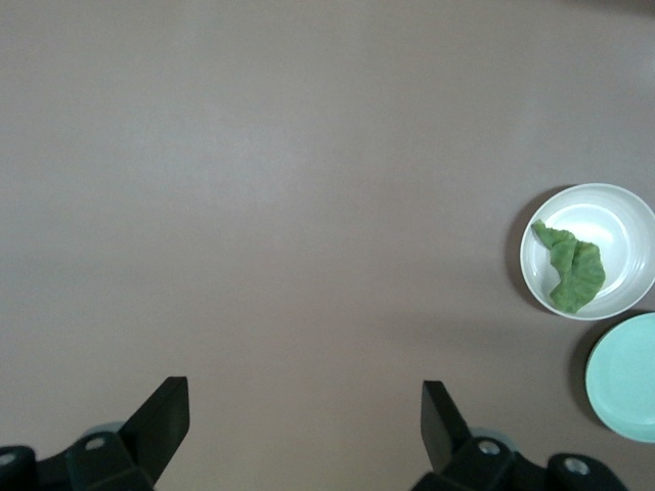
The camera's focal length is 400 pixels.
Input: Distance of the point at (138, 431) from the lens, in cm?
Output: approximately 11.5 centimetres
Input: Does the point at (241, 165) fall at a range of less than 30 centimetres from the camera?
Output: no
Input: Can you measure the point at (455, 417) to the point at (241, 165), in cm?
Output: approximately 55.1 centimetres
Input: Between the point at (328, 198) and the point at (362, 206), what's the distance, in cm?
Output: approximately 5.4 centimetres
